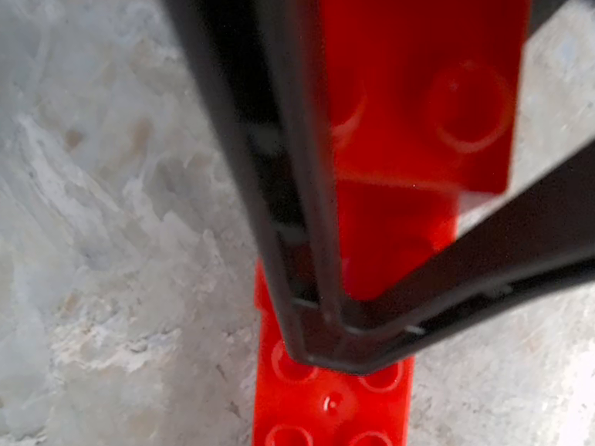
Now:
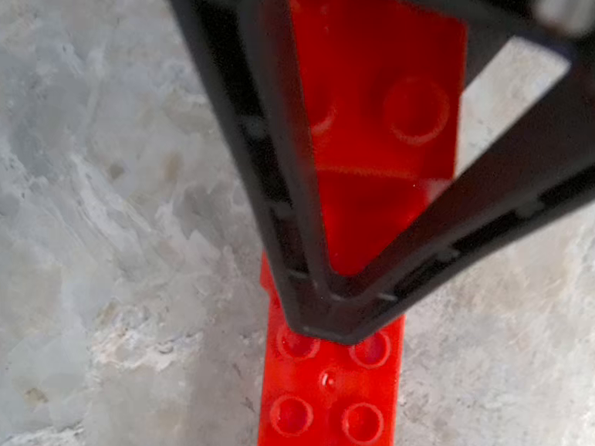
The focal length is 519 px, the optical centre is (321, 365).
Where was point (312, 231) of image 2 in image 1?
[334, 255]
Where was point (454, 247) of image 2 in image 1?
[509, 284]
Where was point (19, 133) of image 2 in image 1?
out of view
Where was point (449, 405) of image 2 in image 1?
[454, 410]
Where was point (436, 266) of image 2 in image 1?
[480, 301]
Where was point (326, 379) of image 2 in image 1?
[329, 402]
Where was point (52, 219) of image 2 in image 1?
[0, 194]
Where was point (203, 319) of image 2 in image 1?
[181, 313]
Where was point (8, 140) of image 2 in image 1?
out of view
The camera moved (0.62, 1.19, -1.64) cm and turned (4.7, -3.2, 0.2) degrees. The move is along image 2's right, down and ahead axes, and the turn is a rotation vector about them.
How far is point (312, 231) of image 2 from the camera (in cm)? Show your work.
In image 1: (334, 255)
Lens distortion: small, but non-square pixels can throw off triangulation
Depth by eye ≈ 7.8 cm
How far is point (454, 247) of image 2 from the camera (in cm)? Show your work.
In image 1: (509, 284)
Lens distortion: small, but non-square pixels can throw off triangulation
Depth by eye ≈ 7.8 cm
